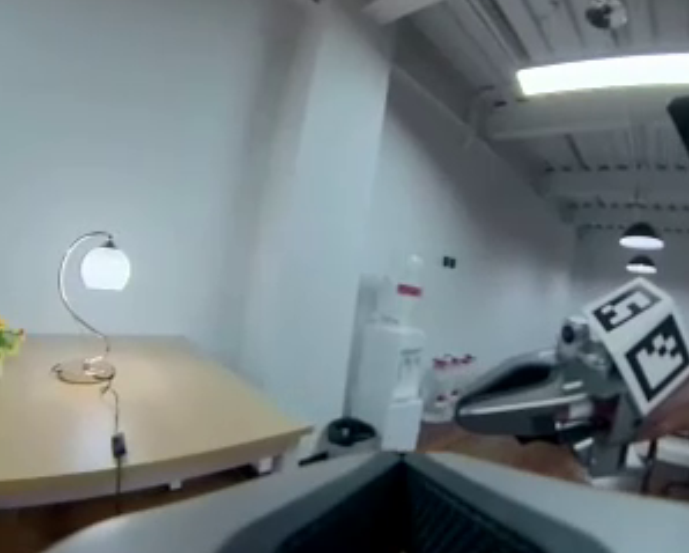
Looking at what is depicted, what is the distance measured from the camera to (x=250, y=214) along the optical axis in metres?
1.554

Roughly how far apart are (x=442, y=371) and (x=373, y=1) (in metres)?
2.434

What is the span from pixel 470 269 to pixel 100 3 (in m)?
2.897

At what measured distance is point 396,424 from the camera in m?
1.838

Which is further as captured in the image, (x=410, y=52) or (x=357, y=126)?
(x=410, y=52)

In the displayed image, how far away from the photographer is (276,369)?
1.508m

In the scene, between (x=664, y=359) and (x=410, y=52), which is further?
(x=410, y=52)

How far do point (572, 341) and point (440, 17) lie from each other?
257.8cm

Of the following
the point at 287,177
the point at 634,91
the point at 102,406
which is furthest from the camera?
the point at 634,91

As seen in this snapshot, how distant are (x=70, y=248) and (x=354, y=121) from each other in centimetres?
137.1

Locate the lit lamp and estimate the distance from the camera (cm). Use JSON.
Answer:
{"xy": [100, 264], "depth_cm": 83.0}

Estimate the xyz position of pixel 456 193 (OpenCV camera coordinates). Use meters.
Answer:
(0.885, -0.668, 2.643)

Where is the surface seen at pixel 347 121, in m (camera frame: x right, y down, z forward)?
(0.010, -0.777, 1.668)

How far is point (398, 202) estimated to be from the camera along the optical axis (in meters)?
2.223

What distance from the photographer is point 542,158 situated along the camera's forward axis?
362.8cm

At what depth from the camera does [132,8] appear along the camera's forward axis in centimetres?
106.0

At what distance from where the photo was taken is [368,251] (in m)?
2.093

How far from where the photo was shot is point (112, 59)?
1058mm
